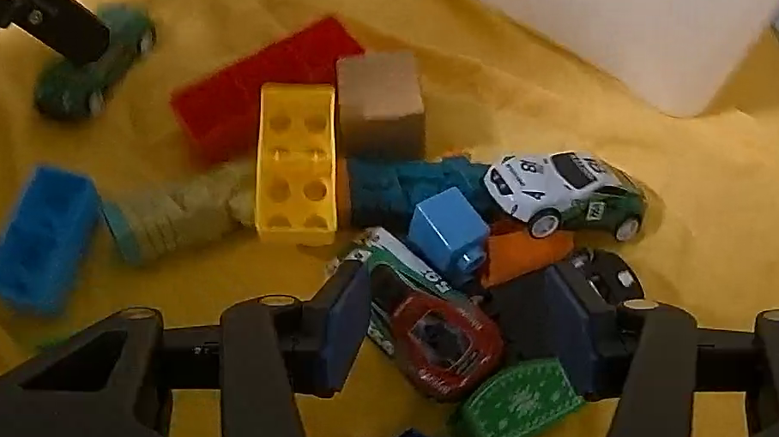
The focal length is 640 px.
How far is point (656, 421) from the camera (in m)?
0.064
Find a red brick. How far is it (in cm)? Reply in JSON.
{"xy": [261, 70], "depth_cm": 22.6}
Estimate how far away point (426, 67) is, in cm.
26.5
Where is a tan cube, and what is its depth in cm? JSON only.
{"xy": [380, 104], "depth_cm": 21.7}
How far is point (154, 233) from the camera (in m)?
0.185
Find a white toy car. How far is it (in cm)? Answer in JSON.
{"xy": [567, 194], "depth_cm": 20.3}
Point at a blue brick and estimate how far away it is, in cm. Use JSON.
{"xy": [39, 241], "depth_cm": 17.3}
